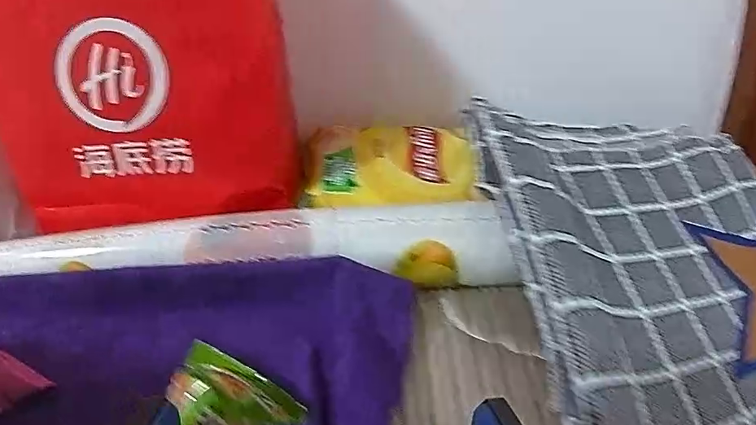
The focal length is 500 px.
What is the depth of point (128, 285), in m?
0.323
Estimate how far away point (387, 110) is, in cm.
42.8
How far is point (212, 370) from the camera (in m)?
0.237
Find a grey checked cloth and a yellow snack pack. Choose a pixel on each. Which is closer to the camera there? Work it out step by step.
Grey checked cloth: pixel (639, 314), depth ≈ 25.7 cm
Yellow snack pack: pixel (381, 164), depth ≈ 38.9 cm
Depths: 25.7 < 38.9
Closer to the camera: grey checked cloth
